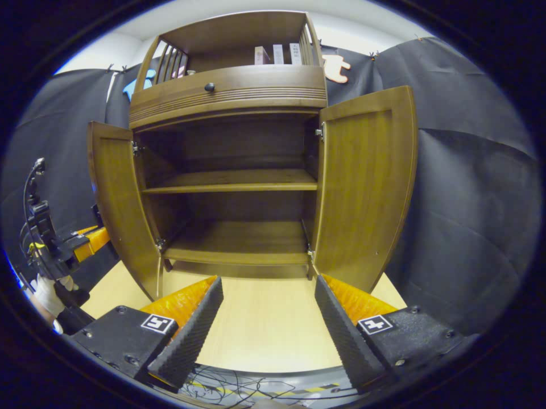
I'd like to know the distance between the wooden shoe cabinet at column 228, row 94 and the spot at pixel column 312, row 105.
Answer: about 0.223 m
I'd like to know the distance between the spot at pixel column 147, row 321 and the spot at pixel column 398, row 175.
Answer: about 0.290 m
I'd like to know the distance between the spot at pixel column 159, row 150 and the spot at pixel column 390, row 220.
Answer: about 0.765 m
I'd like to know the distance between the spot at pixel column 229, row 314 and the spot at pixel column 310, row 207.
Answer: about 0.497 m
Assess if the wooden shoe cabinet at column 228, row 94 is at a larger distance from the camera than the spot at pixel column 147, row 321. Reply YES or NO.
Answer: YES
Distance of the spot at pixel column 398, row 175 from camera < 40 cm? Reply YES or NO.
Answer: YES
